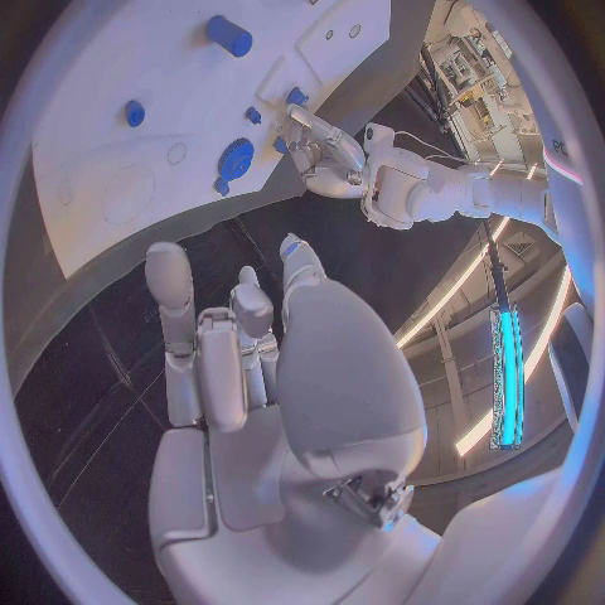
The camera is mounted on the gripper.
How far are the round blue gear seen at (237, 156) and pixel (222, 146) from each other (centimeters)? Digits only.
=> 2.6
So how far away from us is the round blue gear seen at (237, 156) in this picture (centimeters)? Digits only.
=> 19.7
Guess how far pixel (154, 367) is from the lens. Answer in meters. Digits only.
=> 0.496
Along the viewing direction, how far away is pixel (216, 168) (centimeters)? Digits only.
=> 20.0
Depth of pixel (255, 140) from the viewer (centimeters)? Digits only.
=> 21.6
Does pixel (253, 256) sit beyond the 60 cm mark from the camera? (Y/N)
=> Y
